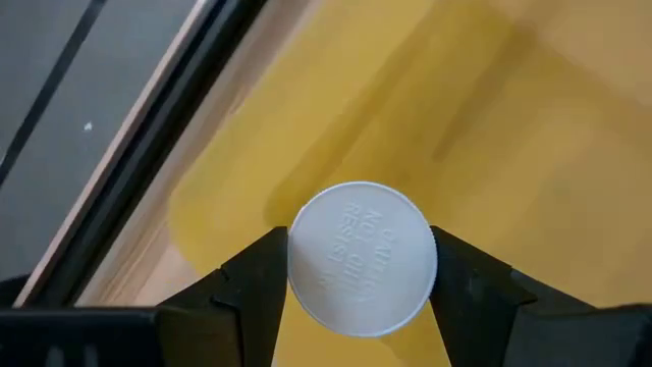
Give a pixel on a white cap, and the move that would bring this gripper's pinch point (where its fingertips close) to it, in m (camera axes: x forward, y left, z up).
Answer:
[363, 258], offset (-0.017, 0.000, -0.001)

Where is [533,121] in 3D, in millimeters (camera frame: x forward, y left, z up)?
(160, -100, 31)

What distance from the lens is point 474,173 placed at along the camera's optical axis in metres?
0.168

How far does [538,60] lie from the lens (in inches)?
6.24

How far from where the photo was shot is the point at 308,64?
19.3cm

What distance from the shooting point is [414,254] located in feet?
0.297

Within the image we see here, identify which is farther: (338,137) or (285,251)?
(338,137)

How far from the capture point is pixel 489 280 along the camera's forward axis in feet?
0.227

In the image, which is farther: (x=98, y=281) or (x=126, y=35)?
(x=126, y=35)

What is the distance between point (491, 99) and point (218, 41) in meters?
0.161

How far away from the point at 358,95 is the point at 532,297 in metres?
0.144

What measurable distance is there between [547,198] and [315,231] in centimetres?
12.6

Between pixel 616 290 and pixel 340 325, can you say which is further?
pixel 616 290

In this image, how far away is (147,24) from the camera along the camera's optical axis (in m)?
1.178

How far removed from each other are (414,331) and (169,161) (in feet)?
0.602

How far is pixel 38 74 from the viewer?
4.246 feet

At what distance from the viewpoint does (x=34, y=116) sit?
4.322ft

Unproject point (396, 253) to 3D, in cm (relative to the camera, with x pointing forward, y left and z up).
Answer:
(9.1, -1.9, -1.9)
